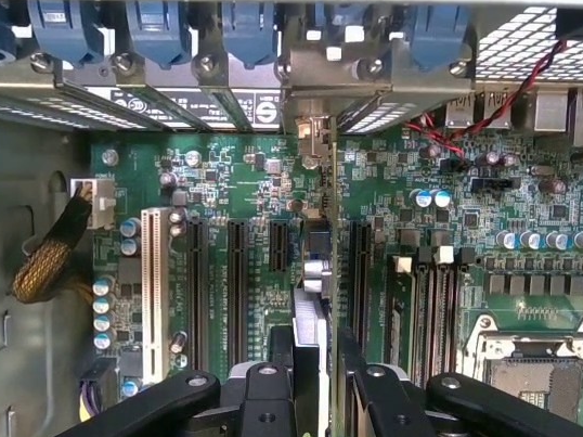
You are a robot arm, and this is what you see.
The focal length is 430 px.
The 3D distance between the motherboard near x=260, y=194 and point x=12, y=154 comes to 108 millimeters.
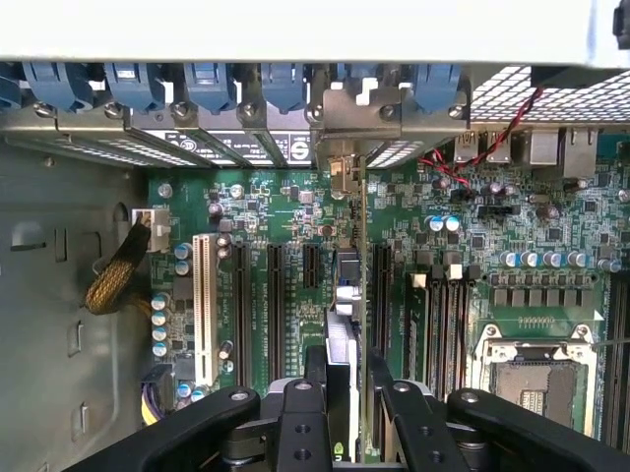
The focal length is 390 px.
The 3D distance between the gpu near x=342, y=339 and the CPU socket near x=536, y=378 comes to 163 millimeters.
